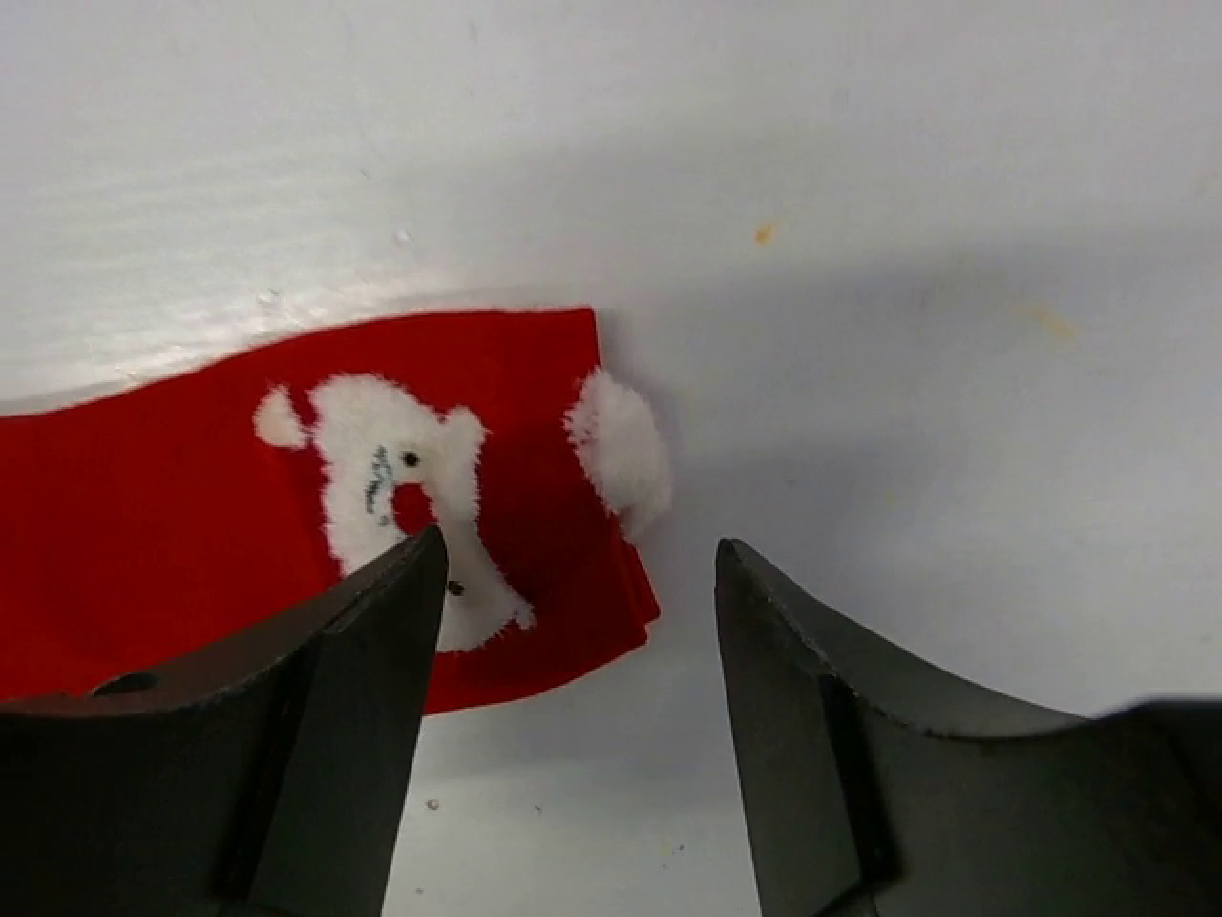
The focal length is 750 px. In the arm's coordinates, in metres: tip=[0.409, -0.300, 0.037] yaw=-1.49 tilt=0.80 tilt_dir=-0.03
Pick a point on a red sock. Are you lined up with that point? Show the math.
Red sock: pixel (193, 505)
Going straight down, the gripper lands at: (574, 538)
Gap right in the image ≈ -0.082 m
Gap up in the image ≈ 0.007 m
Image right, in the arm's axes = (cos(yaw), sin(yaw)) = (cos(-1.49), sin(-1.49)) = (0.081, -0.997)
Image up, in the arm's axes = (-sin(yaw), cos(yaw)) = (0.997, 0.081)
Move = gap right × image right + gap up × image up = -0.082 × (0.081, -0.997) + 0.007 × (0.997, 0.081) = (0.000, 0.082) m
Goal = tip + move = (0.409, -0.300) + (0.000, 0.082) = (0.409, -0.218) m
Length of the move = √(0.000² + 0.082²) = 0.082 m
Lined up (within 0.02 m)? 0.082 ≥ 0.02, so no
